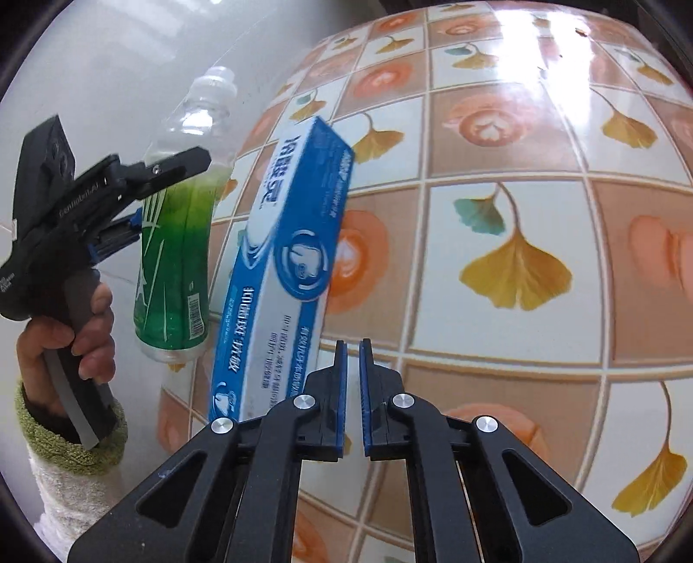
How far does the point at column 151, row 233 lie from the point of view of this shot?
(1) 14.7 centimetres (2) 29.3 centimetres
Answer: (1) 14.7 centimetres
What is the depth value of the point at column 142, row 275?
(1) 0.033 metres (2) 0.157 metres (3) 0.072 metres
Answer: (2) 0.157 metres
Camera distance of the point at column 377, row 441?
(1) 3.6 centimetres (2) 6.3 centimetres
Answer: (2) 6.3 centimetres
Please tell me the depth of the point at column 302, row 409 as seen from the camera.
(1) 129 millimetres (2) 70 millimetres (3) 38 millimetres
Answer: (2) 70 millimetres
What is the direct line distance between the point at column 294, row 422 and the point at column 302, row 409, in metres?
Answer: 0.006 metres
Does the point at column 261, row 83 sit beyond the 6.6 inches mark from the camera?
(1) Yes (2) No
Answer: (1) Yes
